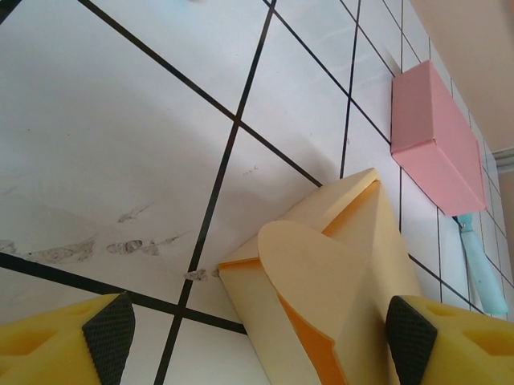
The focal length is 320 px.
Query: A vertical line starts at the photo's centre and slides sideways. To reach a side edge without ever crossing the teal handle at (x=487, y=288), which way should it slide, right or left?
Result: left
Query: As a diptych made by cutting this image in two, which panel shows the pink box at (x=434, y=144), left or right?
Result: right
